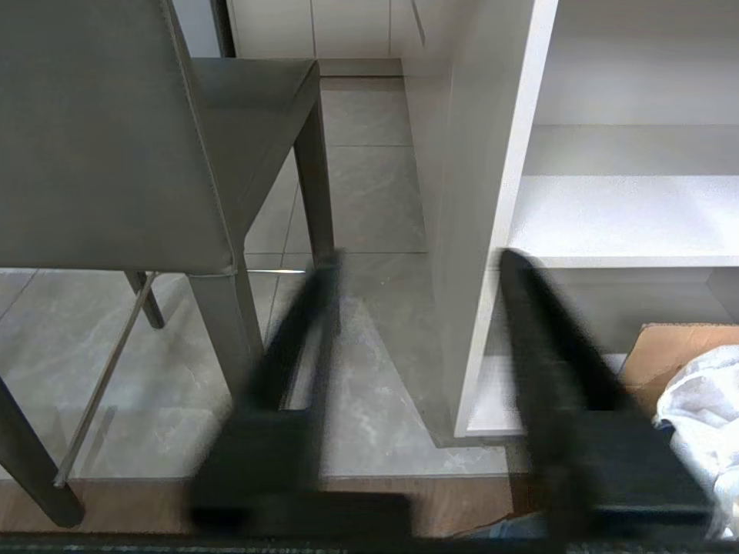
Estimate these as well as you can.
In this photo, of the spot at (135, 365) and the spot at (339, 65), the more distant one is the spot at (339, 65).
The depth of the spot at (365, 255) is 125 cm.
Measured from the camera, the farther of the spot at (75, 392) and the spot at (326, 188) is the spot at (75, 392).
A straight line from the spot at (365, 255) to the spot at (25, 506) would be 82 cm long.
